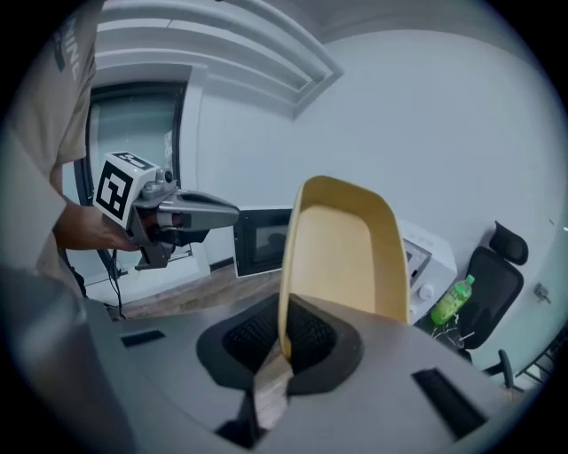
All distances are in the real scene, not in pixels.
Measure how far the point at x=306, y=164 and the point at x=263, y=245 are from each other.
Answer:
approx 108.5 centimeters
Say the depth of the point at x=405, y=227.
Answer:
Depth: 37.1 centimeters.
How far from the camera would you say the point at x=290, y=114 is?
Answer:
About 114.8 centimeters from the camera.
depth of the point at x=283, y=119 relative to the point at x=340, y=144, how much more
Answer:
17.4 centimeters.
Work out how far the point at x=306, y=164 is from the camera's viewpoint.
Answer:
Approximately 123.4 centimeters.
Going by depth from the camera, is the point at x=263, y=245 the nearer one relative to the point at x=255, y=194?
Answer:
yes
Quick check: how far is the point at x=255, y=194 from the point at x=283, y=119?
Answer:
The distance is about 81.7 centimeters.
